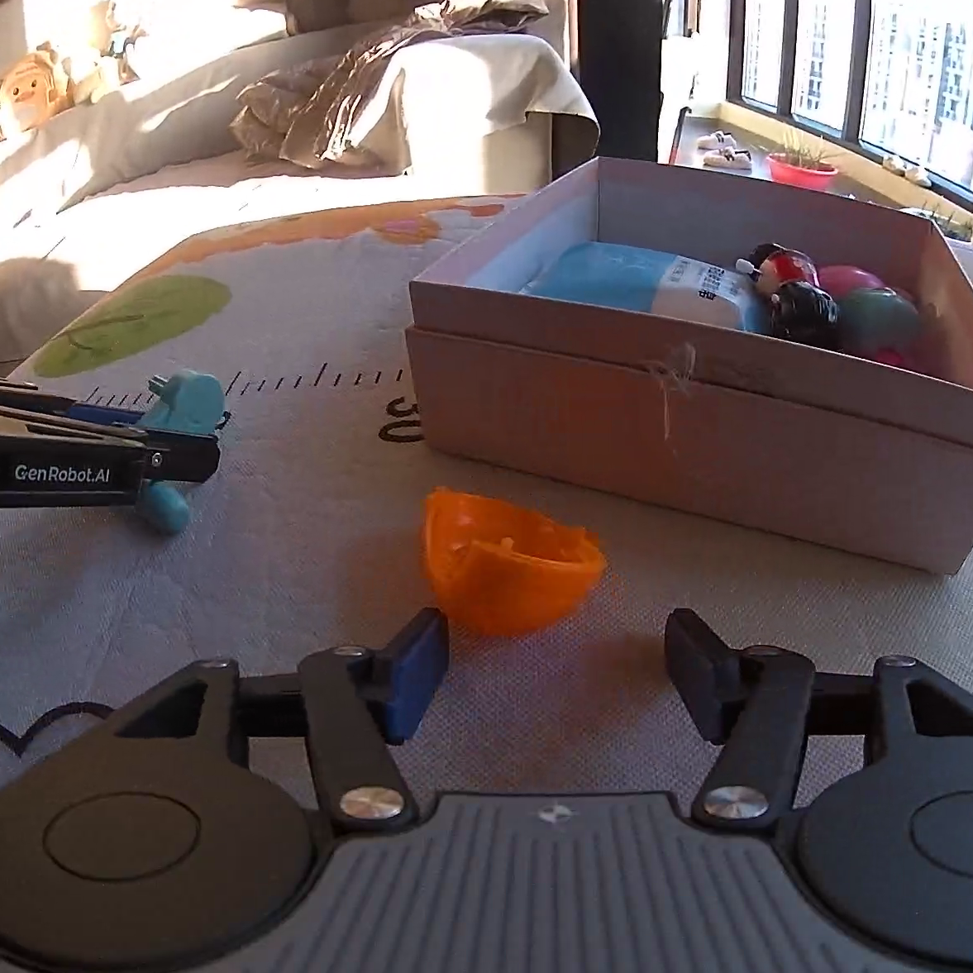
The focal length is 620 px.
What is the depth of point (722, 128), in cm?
339.9
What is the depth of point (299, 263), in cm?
39.1
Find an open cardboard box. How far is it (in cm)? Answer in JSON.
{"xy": [712, 431], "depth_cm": 17.8}
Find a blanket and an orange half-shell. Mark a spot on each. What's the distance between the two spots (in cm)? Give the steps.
Blanket: pixel (398, 108), depth ≈ 80.8 cm
Orange half-shell: pixel (509, 559), depth ≈ 13.2 cm
Gap across the image ≈ 62.3 cm
Depth gap = 80.8 − 13.2 = 67.6 cm
Distance = √(gap across the image² + depth gap²) = √(62.3² + 67.6²) = 91.9 cm
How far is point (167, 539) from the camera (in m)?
0.20
